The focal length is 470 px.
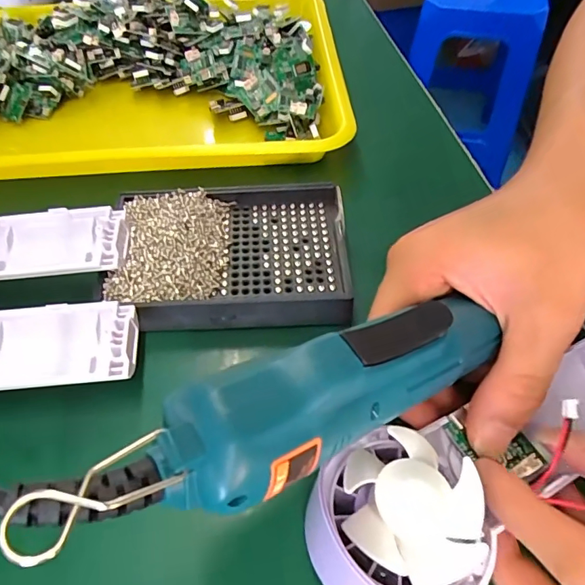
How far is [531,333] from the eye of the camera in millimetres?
186

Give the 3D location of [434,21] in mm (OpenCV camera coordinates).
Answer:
(313, -606, 1068)

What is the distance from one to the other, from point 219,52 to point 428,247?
0.891 ft

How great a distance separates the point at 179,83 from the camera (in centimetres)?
37.8

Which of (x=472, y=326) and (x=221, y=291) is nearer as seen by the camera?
(x=472, y=326)

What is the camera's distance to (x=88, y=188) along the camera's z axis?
338 mm

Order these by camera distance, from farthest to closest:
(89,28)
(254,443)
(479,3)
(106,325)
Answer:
(479,3) > (89,28) > (106,325) > (254,443)

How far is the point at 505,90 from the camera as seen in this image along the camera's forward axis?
115.7 cm

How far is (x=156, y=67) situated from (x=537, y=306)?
0.35 m

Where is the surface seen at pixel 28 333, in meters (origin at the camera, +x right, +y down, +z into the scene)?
(-0.134, 0.020, 0.232)

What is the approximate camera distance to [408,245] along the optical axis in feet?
0.67

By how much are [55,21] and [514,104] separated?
1.09m

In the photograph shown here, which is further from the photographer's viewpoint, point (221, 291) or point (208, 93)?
point (208, 93)

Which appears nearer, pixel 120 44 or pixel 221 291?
pixel 221 291

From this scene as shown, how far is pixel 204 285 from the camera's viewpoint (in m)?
0.26

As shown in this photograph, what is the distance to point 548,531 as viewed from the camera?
0.15 meters

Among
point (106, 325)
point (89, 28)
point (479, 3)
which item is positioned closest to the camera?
point (106, 325)

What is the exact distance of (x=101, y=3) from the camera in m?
0.39

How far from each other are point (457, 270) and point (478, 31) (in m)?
1.15

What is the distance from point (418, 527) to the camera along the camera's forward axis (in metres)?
0.16

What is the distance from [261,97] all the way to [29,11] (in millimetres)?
260

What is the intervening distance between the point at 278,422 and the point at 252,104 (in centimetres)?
28.6

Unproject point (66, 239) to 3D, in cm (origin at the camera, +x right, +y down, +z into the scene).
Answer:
(-12.7, -3.0, 25.7)
